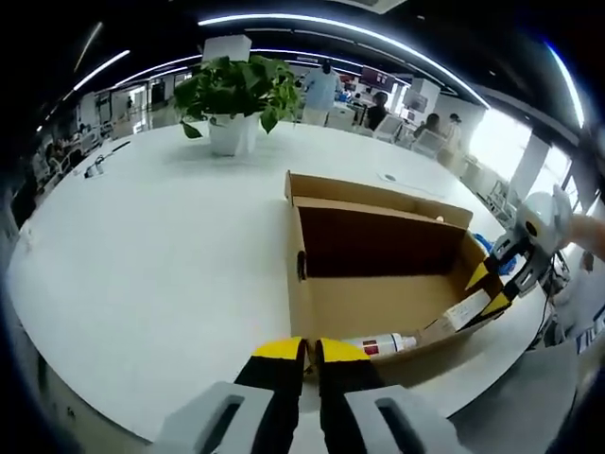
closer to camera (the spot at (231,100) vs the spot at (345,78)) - the spot at (231,100)
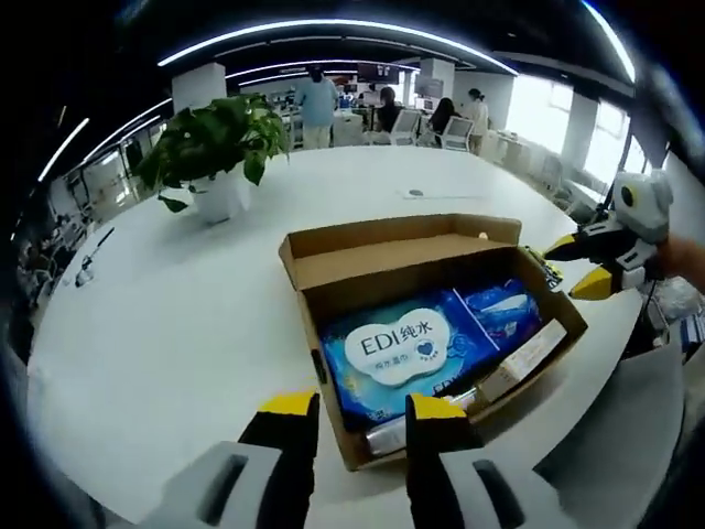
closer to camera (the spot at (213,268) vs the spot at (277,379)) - the spot at (277,379)
